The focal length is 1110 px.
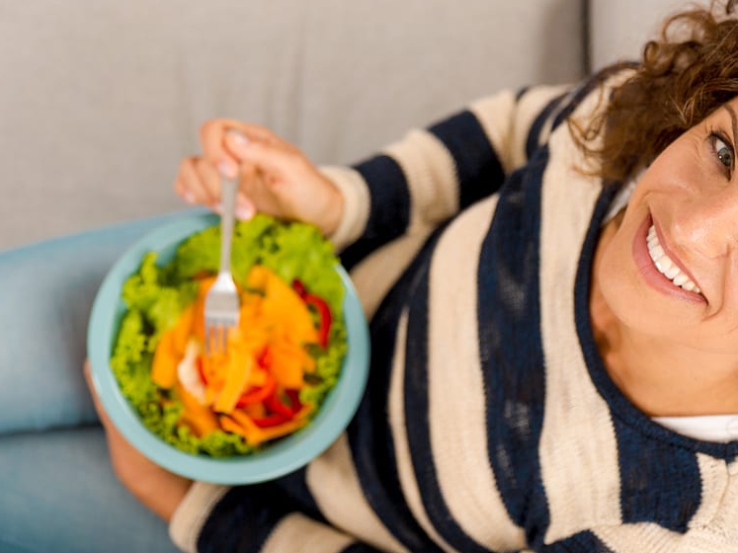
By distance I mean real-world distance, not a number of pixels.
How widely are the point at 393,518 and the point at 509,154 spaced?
17.4 inches

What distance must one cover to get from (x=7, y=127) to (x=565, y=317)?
29.8 inches

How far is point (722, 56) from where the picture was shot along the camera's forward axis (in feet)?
3.32

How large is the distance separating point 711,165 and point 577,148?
0.23 m

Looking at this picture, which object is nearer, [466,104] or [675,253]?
[675,253]

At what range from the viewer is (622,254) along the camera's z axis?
37.0 inches

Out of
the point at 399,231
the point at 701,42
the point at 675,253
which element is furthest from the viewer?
the point at 399,231

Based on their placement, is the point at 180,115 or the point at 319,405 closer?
the point at 319,405

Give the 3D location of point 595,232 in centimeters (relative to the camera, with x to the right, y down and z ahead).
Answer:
(22, -4, 108)

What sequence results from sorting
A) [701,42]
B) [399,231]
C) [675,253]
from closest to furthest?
[675,253], [701,42], [399,231]

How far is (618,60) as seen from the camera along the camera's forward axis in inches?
53.4

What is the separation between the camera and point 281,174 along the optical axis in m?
1.18

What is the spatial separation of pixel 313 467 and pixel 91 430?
0.27 meters

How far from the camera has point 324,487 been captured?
122 centimetres

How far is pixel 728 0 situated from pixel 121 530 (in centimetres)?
88

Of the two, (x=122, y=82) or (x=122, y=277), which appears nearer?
(x=122, y=277)

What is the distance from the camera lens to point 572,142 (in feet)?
3.75

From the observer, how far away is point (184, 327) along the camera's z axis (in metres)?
1.11

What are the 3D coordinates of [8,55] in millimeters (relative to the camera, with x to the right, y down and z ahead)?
(-447, -274, 1402)

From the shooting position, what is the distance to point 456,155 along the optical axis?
1.27 metres

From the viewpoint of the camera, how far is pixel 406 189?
49.6 inches

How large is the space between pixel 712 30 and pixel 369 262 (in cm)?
47

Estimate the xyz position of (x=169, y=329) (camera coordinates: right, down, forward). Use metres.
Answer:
(-0.20, 0.05, 1.11)
